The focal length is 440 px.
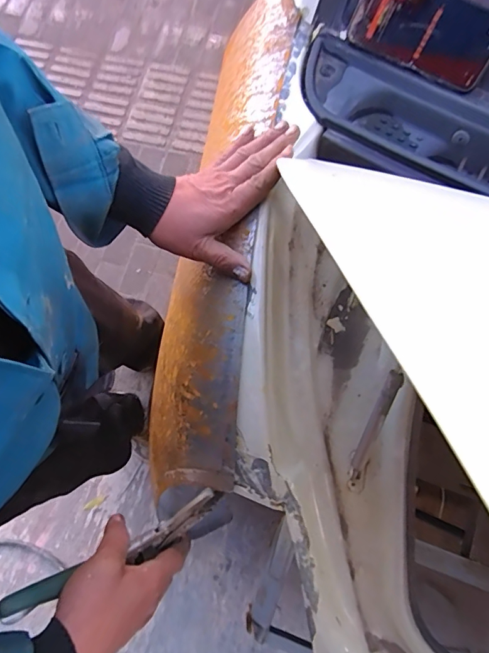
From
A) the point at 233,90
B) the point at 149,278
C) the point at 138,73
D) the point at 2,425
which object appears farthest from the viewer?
the point at 138,73

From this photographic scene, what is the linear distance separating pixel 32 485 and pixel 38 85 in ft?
1.574

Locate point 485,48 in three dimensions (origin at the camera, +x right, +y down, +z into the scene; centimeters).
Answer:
(26.0, -29.9, 48.6)

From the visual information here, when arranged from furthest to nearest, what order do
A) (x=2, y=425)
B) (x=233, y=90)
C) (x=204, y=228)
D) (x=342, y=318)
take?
1. (x=233, y=90)
2. (x=342, y=318)
3. (x=204, y=228)
4. (x=2, y=425)

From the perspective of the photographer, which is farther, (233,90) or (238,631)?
(238,631)

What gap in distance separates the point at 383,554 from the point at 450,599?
0.885m

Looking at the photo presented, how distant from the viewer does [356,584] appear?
1.596 feet

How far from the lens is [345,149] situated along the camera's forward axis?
1.693 ft

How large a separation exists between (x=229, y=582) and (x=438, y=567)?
608 mm

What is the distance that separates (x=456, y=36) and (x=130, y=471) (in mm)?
1245

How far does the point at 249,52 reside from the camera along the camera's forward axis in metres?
0.584

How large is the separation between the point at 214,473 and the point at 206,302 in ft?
0.604

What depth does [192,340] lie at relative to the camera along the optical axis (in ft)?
1.618

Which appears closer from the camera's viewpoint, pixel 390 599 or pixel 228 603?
pixel 390 599

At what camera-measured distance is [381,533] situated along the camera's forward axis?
47.9 centimetres

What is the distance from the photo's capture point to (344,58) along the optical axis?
54.1 cm

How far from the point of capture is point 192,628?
1105 mm

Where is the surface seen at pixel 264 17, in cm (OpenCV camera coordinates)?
(2.6, -40.2, 59.0)

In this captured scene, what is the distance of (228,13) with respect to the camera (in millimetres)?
1875

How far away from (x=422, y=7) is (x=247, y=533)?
118.3 centimetres

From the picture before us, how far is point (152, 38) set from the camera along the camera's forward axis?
1885 millimetres

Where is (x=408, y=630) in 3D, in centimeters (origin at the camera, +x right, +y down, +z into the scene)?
(18.0, 33.3, 46.7)
